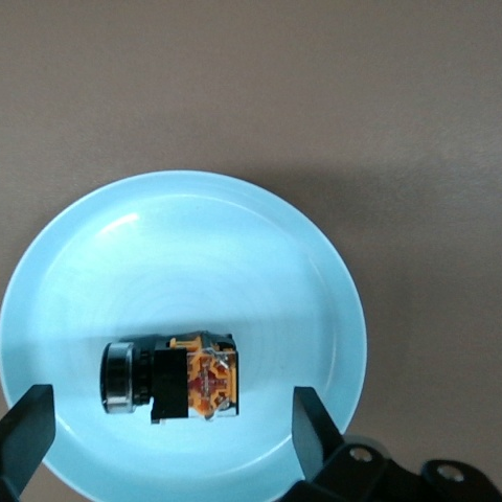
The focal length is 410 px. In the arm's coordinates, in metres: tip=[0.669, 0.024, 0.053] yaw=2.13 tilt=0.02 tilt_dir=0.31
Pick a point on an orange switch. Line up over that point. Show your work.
Orange switch: at (169, 380)
Spot straight below the gripper: (176, 383)
Offset right in the image ≈ -0.004 m
Offset up in the image ≈ 0.001 m
Image right, in the arm's axes = (cos(yaw), sin(yaw)) = (cos(2.13), sin(2.13)) = (-0.531, 0.848)
Image up, in the arm's axes = (-sin(yaw), cos(yaw)) = (-0.848, -0.531)
Move = offset right * image right + offset up * image up = -0.004 * (-0.531, 0.848) + 0.001 * (-0.848, -0.531) = (0.001, -0.004) m
New position = tip + move = (0.669, 0.024) + (0.001, -0.004) = (0.670, 0.020) m
Length of the move = sqrt(0.001^2 + (-0.004)^2) = 0.004 m
Lined up before the move (within 0.02 m)? 0.004 < 0.02, so yes
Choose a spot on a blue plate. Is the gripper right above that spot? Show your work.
Blue plate: at (175, 252)
Spot straight below the gripper: (176, 383)
Offset right in the image ≈ -0.001 m
Offset up in the image ≈ 0.059 m
Image right, in the arm's axes = (cos(yaw), sin(yaw)) = (cos(2.13), sin(2.13)) = (-0.531, 0.848)
Image up, in the arm's axes = (-sin(yaw), cos(yaw)) = (-0.848, -0.531)
Move = offset right * image right + offset up * image up = -0.001 * (-0.531, 0.848) + 0.059 * (-0.848, -0.531) = (-0.050, -0.032) m
New position = tip + move = (0.669, 0.024) + (-0.050, -0.032) = (0.619, -0.008) m
Length of the move = sqrt((-0.050)^2 + (-0.032)^2) = 0.059 m
Lined up (within 0.02 m)? 0.059 >= 0.02, so no
